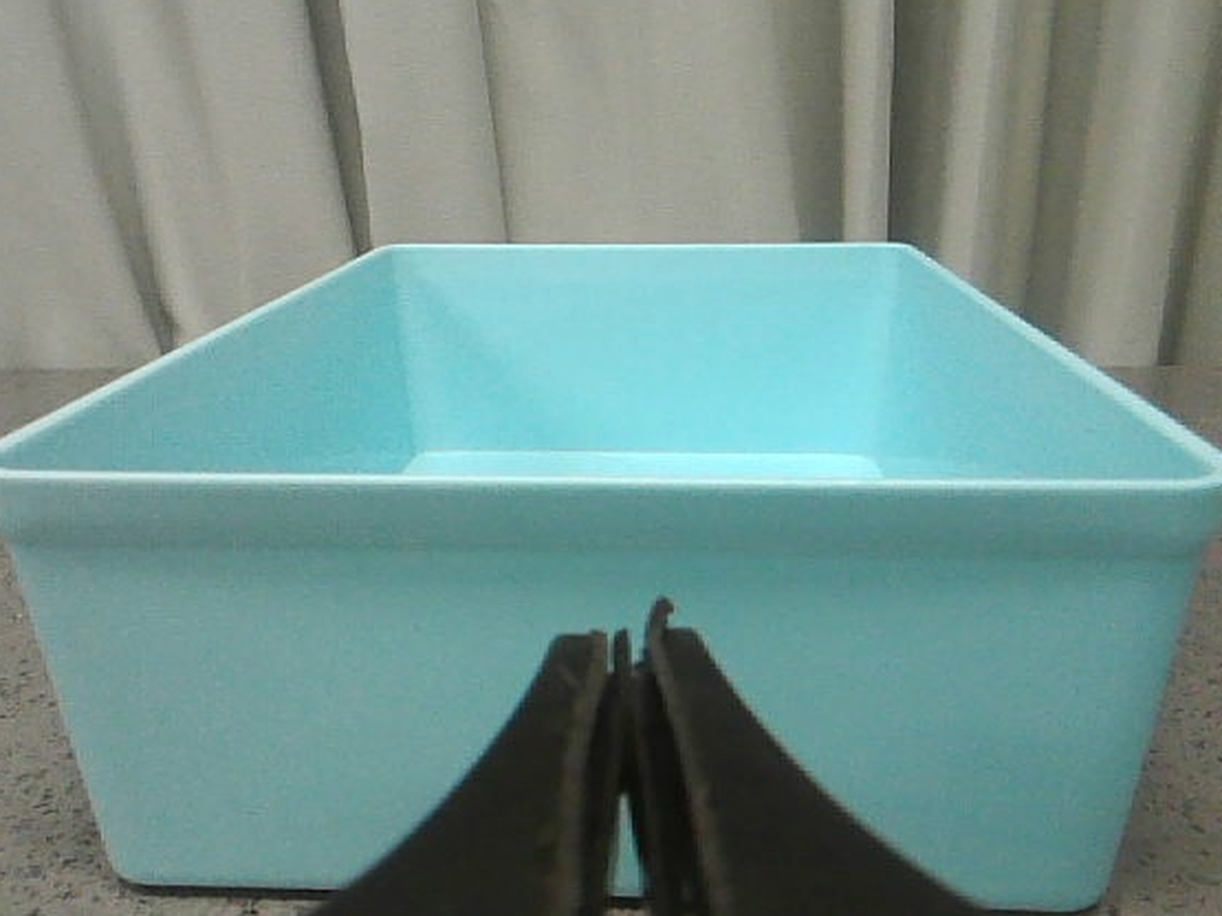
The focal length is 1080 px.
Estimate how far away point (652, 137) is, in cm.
65.0
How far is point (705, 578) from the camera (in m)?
0.20
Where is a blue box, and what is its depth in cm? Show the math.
Pixel: (304, 544)
Endpoints: (11, 550), (1191, 583)
Size in pixels = sqrt((1191 - 11)^2 + (583 - 550)^2) = 1180 px
Real size ≈ 22.0 cm
Distance from the camera = focal length * real size / size in pixels = 1080 * 22.0 / 1180 = 20.1 cm
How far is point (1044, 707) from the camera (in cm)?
20.8
